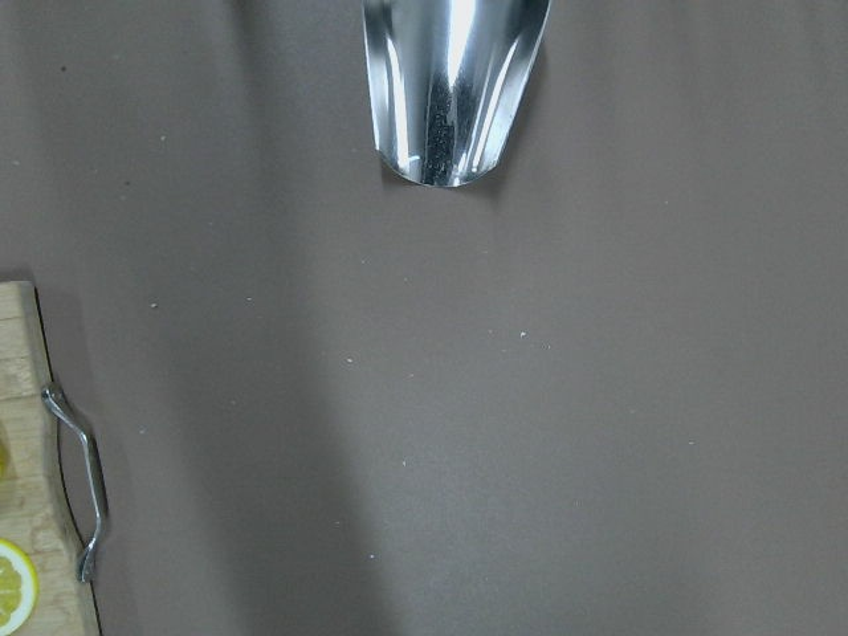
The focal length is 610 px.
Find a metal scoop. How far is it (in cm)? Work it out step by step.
Pixel: (448, 60)
Endpoints: (370, 93), (521, 93)
Span in pixels = 521 − 370 = 151 px
Actual span ≈ 8.0 cm
Depth = focal length × actual span / span in pixels = 610 × 8.0 / 151 = 32.3 cm
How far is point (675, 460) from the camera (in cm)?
36.5
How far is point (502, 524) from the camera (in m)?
0.366
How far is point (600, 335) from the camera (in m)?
0.359
